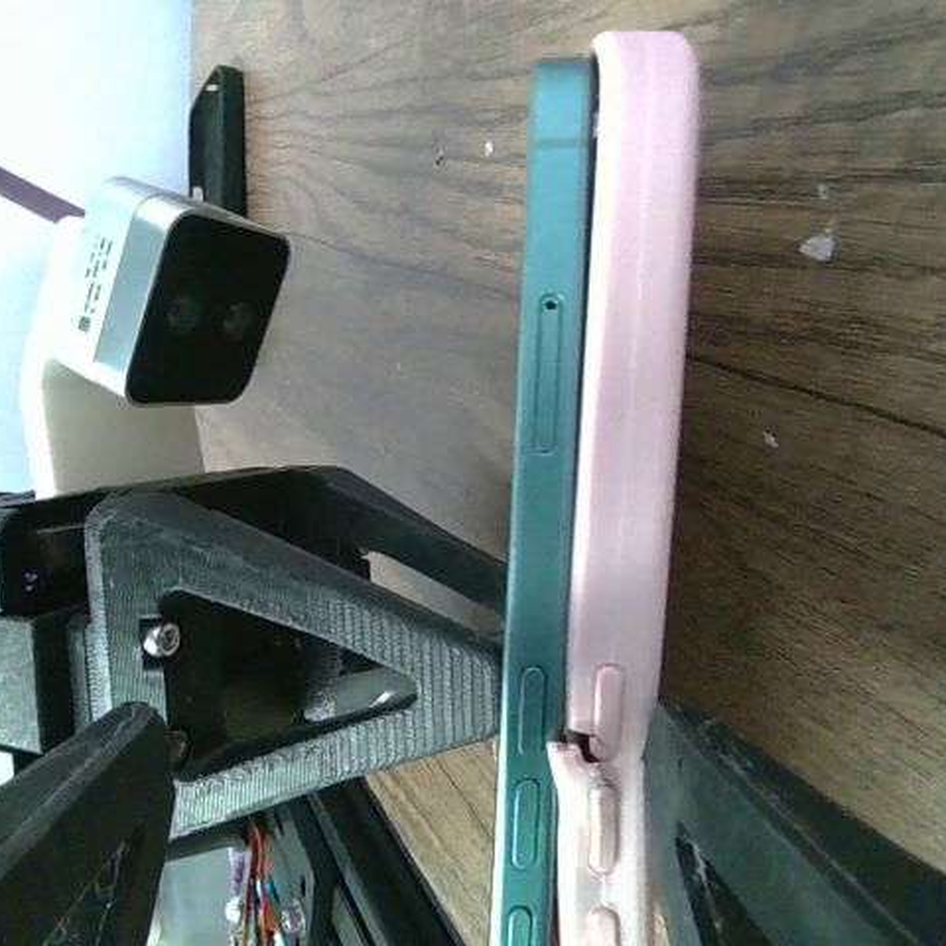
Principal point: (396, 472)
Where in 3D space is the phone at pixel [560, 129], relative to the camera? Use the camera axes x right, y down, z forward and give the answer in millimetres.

19, -41, 90

